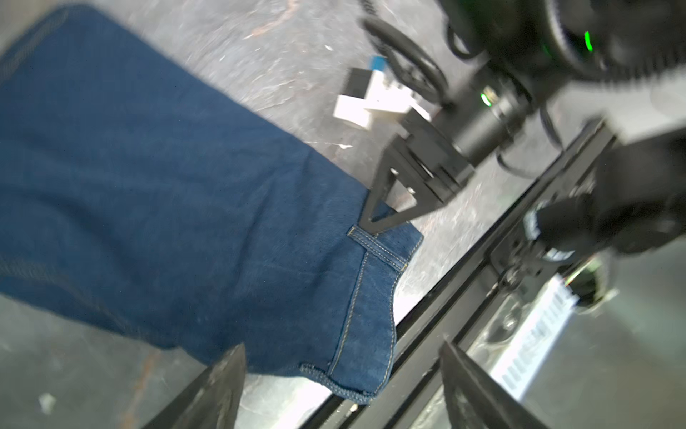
| the denim located at [356, 353] lateral position vs fingertips | Right by 1.2 cm |
| Vertical direction from the gripper's centerline to the denim located at [356, 353] in wrist view | Down |
| end effector to the denim located at [356, 353] axial | 6.1 cm |
